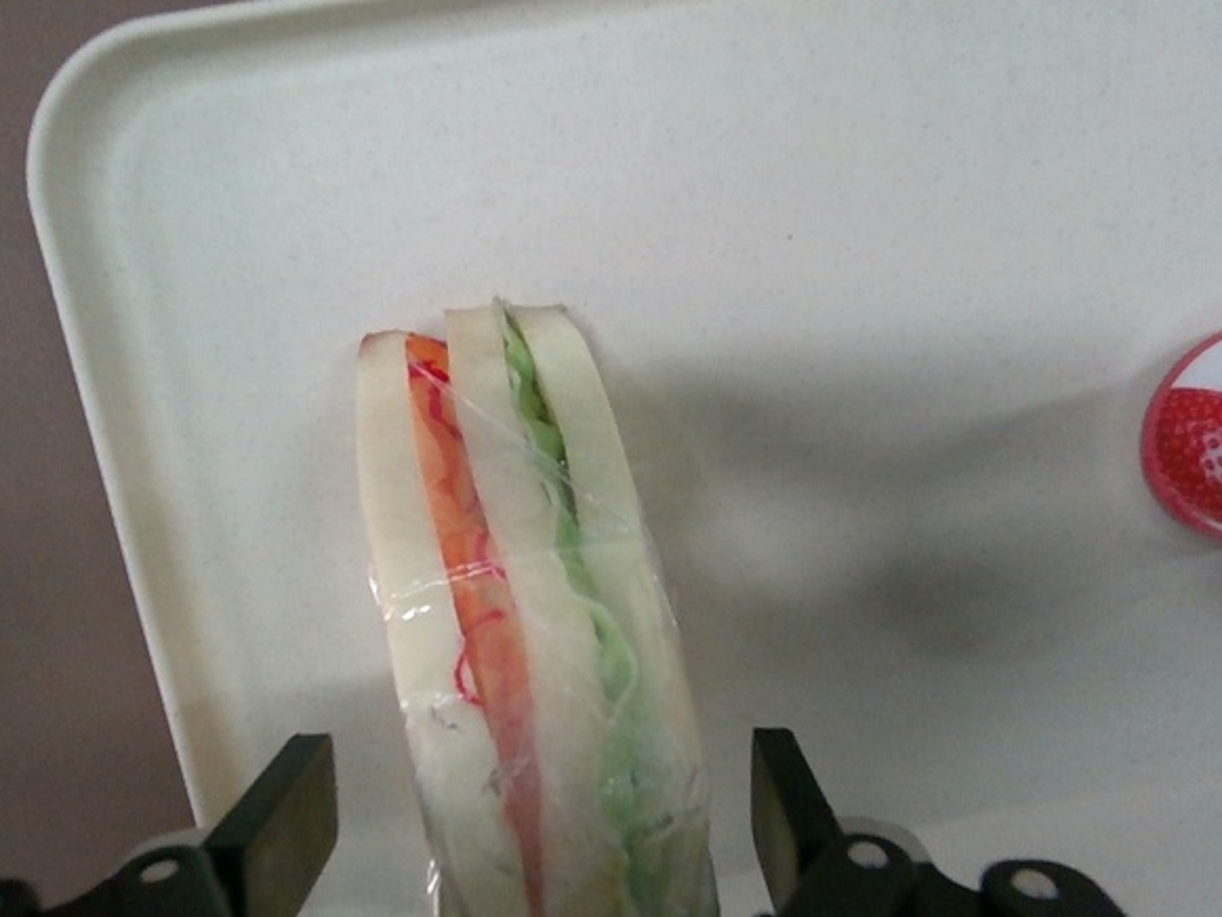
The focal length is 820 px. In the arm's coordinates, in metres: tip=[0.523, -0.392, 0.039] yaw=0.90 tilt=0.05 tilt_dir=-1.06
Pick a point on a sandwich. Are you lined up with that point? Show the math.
Sandwich: at (528, 650)
Spot straight below the gripper: (536, 715)
Gap right in the picture ~ 0.003 m
Gap up in the picture ~ 0.029 m
Picture right, in the arm's axes = (cos(yaw), sin(yaw)) = (cos(0.90), sin(0.90)) = (0.622, 0.783)
Picture up, in the arm's axes = (-sin(yaw), cos(yaw)) = (-0.783, 0.622)
Move = gap right * picture right + gap up * picture up = 0.003 * (0.622, 0.783) + 0.029 * (-0.783, 0.622) = (-0.021, 0.020) m
Target = tip + move = (0.523, -0.392) + (-0.021, 0.020) = (0.502, -0.372) m
Distance to move = sqrt((-0.021)**2 + 0.020**2) = 0.029 m
Lined up (within 0.02 m)? 0.029 >= 0.02, so no
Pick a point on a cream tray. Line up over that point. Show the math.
Cream tray: at (865, 190)
Spot straight below the gripper: (536, 715)
Gap right in the picture ~ 0.071 m
Gap up in the picture ~ 0.104 m
Picture right, in the arm's axes = (cos(yaw), sin(yaw)) = (cos(0.90), sin(0.90)) = (0.622, 0.783)
Picture up, in the arm's axes = (-sin(yaw), cos(yaw)) = (-0.783, 0.622)
Move = gap right * picture right + gap up * picture up = 0.071 * (0.622, 0.783) + 0.104 * (-0.783, 0.622) = (-0.037, 0.120) m
Target = tip + move = (0.523, -0.392) + (-0.037, 0.120) = (0.486, -0.272) m
Distance to move = sqrt((-0.037)**2 + 0.120**2) = 0.126 m
Already lined up (within 0.02 m)? 0.126 >= 0.02, so no
